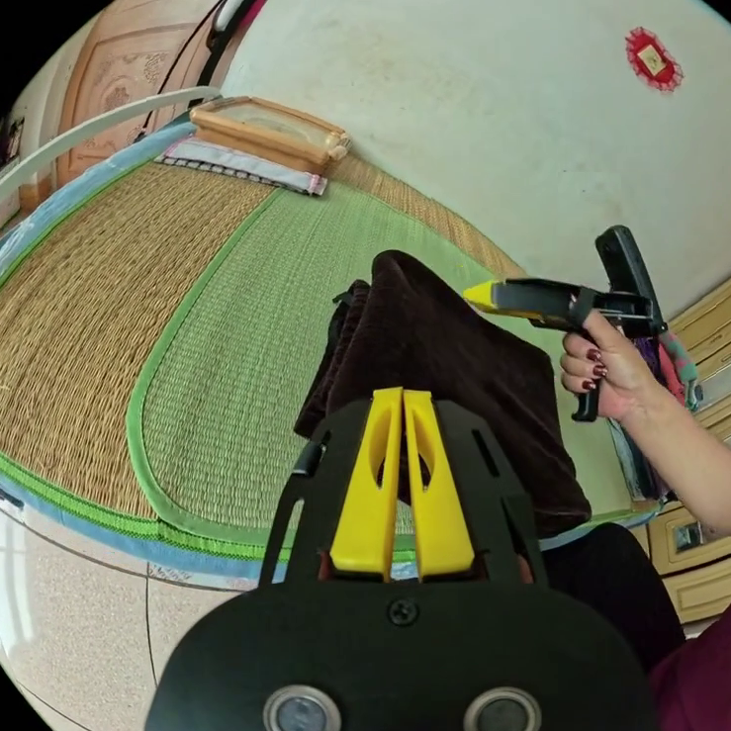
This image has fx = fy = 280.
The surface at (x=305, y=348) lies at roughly 45.4 cm from the camera.
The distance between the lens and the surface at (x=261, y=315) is 45.1 cm.
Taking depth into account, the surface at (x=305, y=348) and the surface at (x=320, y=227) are 38.9 cm apart.
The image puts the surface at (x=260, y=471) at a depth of 31.8 cm.
